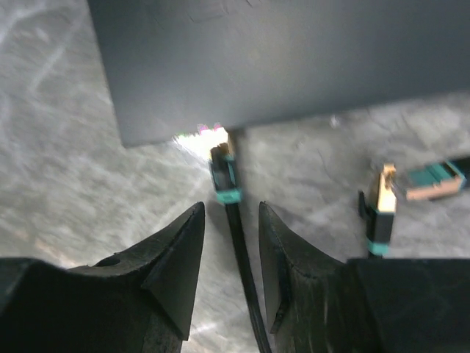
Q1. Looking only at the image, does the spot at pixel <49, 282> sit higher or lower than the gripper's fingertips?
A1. lower

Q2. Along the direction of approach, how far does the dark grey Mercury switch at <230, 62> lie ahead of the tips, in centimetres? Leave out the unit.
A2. 2.5

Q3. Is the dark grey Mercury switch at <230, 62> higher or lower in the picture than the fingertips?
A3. higher

